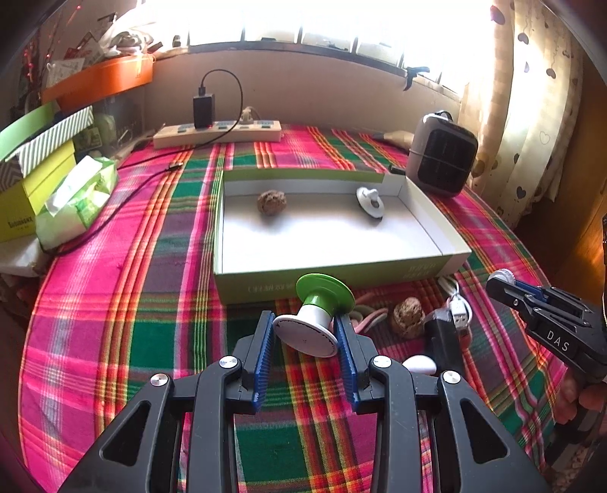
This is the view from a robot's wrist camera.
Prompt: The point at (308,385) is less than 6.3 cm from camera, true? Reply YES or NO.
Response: NO

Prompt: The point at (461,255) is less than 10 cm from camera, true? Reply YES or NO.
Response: NO

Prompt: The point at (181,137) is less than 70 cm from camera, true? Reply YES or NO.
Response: YES

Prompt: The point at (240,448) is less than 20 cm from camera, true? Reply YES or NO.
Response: YES

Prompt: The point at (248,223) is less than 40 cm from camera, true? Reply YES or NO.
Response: YES

